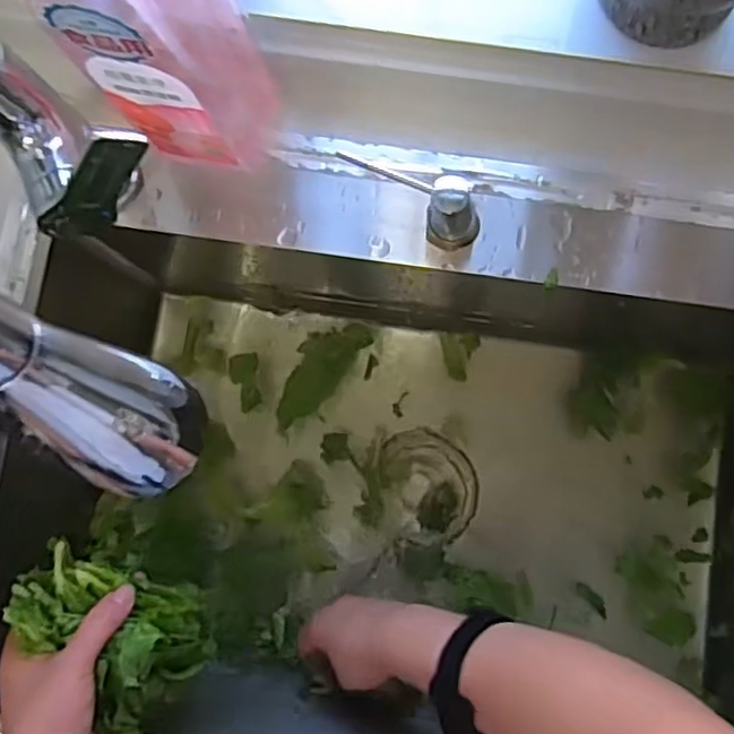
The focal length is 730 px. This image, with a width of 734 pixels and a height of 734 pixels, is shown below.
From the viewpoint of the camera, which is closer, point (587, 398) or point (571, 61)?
point (571, 61)

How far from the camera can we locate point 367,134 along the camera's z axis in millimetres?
554

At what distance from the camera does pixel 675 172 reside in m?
0.549

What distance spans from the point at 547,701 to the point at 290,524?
0.338 metres

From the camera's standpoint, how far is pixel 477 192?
0.550 meters

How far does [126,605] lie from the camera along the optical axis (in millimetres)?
509

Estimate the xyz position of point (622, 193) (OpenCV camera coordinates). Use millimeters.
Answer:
(199, -135, 545)

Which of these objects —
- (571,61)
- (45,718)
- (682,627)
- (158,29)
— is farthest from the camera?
(682,627)

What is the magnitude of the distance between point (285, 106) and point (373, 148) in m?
0.073

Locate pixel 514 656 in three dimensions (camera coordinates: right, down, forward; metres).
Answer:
(0.089, 0.170, 0.435)

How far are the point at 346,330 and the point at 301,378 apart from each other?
0.208 feet

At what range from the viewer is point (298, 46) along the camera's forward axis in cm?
52.7

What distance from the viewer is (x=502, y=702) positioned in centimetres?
43.2

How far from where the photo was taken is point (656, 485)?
684 mm

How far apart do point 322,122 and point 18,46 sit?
0.227m

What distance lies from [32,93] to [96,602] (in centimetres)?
32.1

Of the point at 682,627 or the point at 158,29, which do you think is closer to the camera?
the point at 158,29

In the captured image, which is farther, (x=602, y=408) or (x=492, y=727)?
(x=602, y=408)

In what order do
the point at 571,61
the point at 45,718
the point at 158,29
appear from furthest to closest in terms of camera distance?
the point at 571,61, the point at 45,718, the point at 158,29

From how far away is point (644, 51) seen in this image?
48.6 cm

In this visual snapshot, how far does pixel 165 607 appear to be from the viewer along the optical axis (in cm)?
52.3

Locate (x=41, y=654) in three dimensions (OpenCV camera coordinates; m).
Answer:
(-0.207, 0.183, 0.496)

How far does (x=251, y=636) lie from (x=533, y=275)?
16.17 inches
